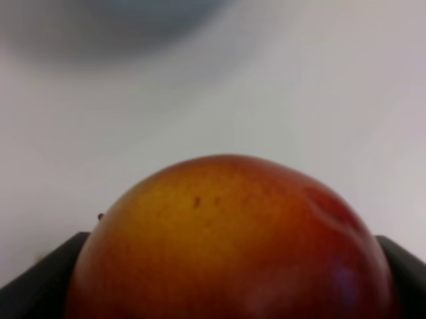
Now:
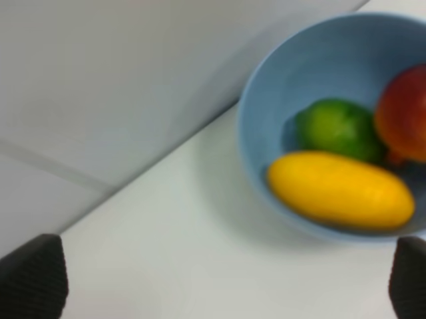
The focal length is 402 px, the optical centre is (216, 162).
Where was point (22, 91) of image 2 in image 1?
out of view
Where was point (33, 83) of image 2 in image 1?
out of view
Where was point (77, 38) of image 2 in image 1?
out of view
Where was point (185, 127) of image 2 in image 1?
out of view
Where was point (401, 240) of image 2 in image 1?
on the gripper
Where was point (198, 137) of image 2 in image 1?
out of view
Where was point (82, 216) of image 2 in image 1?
out of view
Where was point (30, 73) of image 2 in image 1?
out of view
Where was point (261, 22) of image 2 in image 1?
out of view
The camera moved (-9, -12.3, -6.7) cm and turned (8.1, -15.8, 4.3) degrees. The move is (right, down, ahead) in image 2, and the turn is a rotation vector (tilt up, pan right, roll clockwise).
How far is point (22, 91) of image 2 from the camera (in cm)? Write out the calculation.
Match in image 1: out of view, so can't triangulate
Depth ~ 28.5 cm
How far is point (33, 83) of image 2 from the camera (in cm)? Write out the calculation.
Match in image 1: out of view, so can't triangulate
Depth ~ 28.5 cm
